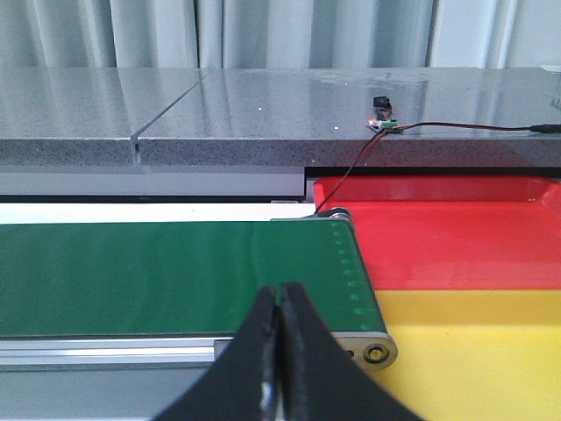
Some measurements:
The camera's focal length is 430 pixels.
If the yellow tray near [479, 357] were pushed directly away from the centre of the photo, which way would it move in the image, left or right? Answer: Right.
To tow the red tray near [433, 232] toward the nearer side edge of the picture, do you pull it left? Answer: No.
